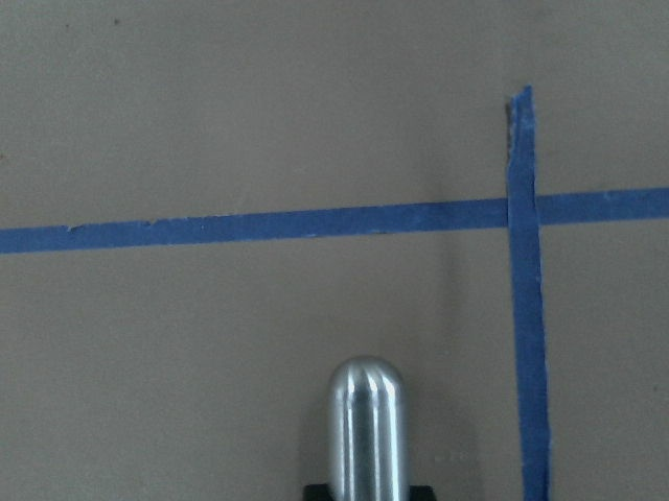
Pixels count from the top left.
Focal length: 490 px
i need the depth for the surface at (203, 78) 184 millimetres
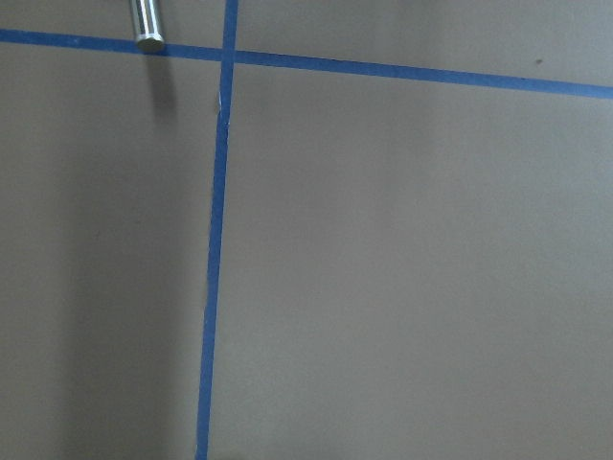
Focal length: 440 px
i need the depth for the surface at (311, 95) 363 millimetres
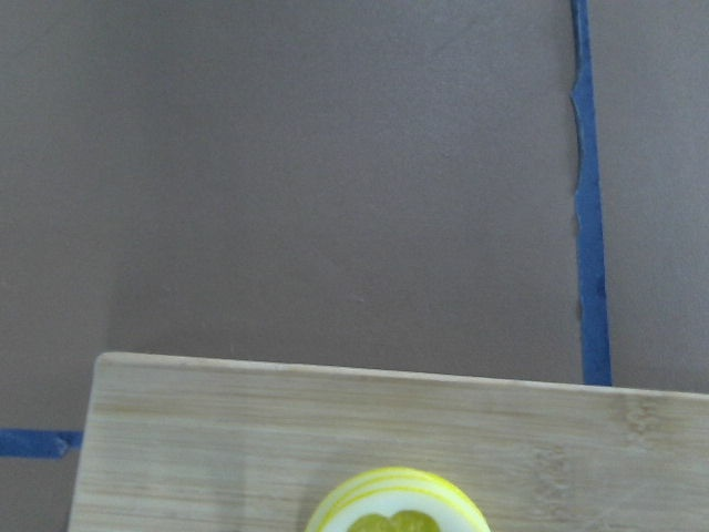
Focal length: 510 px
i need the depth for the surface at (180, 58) 220 millimetres
